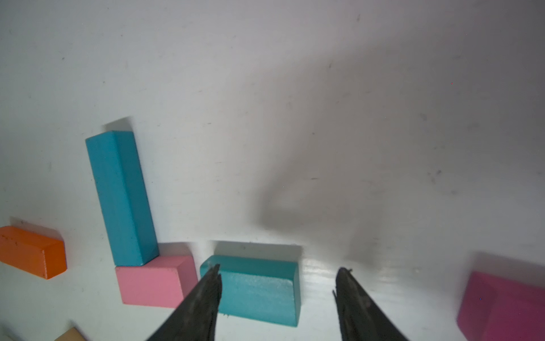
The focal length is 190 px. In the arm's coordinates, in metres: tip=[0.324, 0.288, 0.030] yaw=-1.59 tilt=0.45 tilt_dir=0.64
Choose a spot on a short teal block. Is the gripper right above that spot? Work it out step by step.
Short teal block: at (262, 294)
Going straight down, the gripper lands at: (291, 254)
Gap right in the image ≈ -0.015 m
Gap up in the image ≈ -0.018 m
Image right, in the arm's axes = (cos(yaw), sin(yaw)) = (cos(-1.59), sin(-1.59)) = (-0.019, -1.000)
Image up, in the arm's axes = (-sin(yaw), cos(yaw)) = (1.000, -0.019)
Move = gap right × image right + gap up × image up = -0.015 × (-0.019, -1.000) + (-0.018) × (1.000, -0.019) = (-0.018, 0.015) m
New position = tip + move = (0.324, 0.288) + (-0.018, 0.015) = (0.306, 0.303) m
Distance to move = √((-0.018)² + 0.015²) = 0.023 m
Lined up (within 0.02 m)? 0.023 ≥ 0.02, so no
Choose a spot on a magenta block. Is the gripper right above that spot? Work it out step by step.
Magenta block: at (154, 284)
Going straight down, the gripper lands at: (291, 254)
Gap right in the image ≈ -0.092 m
Gap up in the image ≈ -0.027 m
Image right, in the arm's axes = (cos(yaw), sin(yaw)) = (cos(-1.59), sin(-1.59)) = (-0.019, -1.000)
Image up, in the arm's axes = (-sin(yaw), cos(yaw)) = (1.000, -0.019)
Move = gap right × image right + gap up × image up = -0.092 × (-0.019, -1.000) + (-0.027) × (1.000, -0.019) = (-0.025, 0.093) m
New position = tip + move = (0.324, 0.288) + (-0.025, 0.093) = (0.299, 0.381) m
Distance to move = √((-0.025)² + 0.093²) = 0.096 m
Lined up (within 0.02 m)? 0.096 ≥ 0.02, so no
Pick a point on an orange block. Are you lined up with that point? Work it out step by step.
Orange block: at (46, 262)
Going straight down, the gripper lands at: (291, 254)
Gap right in the image ≈ -0.206 m
Gap up in the image ≈ -0.031 m
Image right, in the arm's axes = (cos(yaw), sin(yaw)) = (cos(-1.59), sin(-1.59)) = (-0.019, -1.000)
Image up, in the arm's axes = (-sin(yaw), cos(yaw)) = (1.000, -0.019)
Move = gap right × image right + gap up × image up = -0.206 × (-0.019, -1.000) + (-0.031) × (1.000, -0.019) = (-0.027, 0.207) m
New position = tip + move = (0.324, 0.288) + (-0.027, 0.207) = (0.297, 0.495) m
Distance to move = √((-0.027)² + 0.207²) = 0.209 m
Lined up (within 0.02 m)? 0.209 ≥ 0.02, so no
